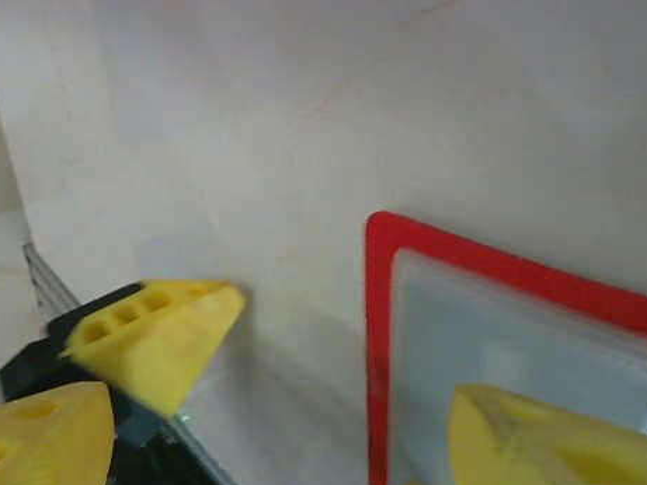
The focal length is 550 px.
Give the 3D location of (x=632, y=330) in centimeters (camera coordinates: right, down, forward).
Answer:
(5.5, 1.6, 10.4)

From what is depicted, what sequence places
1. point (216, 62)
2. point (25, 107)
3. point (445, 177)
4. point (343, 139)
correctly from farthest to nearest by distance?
point (25, 107), point (216, 62), point (343, 139), point (445, 177)

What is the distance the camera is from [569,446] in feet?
0.25

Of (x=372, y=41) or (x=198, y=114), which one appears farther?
(x=198, y=114)

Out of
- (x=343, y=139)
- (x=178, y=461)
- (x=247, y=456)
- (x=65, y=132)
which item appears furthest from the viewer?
(x=178, y=461)

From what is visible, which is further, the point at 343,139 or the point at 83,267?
the point at 83,267

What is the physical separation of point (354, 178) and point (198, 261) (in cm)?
11.8

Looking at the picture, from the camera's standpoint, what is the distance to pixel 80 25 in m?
0.26

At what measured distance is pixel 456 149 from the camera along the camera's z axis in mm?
124

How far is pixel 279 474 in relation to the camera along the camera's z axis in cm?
25.8

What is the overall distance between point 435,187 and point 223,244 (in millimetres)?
113

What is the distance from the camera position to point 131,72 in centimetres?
23.2

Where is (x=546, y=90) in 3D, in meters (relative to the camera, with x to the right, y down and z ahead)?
(0.041, -0.028, 0.104)

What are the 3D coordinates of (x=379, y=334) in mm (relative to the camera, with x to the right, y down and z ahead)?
(15, 26, 159)

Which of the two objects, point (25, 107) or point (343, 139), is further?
point (25, 107)

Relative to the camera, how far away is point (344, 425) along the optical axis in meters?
0.20

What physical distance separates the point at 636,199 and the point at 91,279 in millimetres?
378

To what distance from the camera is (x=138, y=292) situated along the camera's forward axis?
207 millimetres

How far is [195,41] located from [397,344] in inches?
4.82

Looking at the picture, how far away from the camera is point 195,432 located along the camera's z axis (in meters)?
0.33

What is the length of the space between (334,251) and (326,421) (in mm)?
75

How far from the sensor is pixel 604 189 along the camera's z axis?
104 millimetres

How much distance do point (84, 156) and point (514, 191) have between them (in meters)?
0.28
